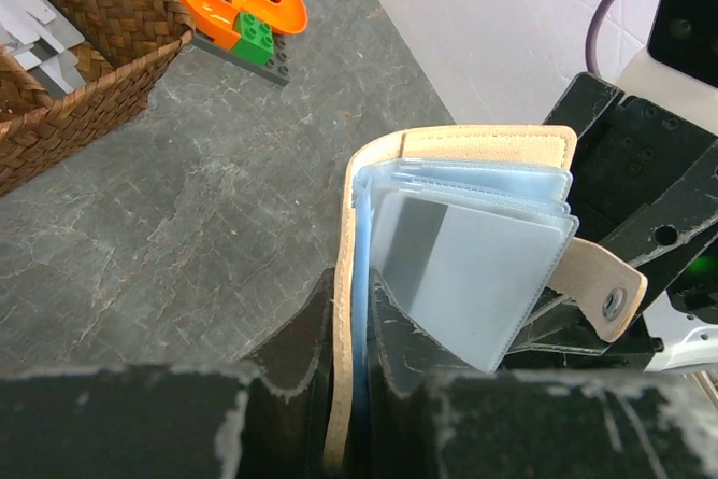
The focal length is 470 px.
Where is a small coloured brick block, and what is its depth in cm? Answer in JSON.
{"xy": [255, 47], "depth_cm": 38.3}
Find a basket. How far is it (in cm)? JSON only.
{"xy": [17, 129], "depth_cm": 17.7}
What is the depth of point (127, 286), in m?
0.258
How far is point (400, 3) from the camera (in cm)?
69.2
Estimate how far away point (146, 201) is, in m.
0.288
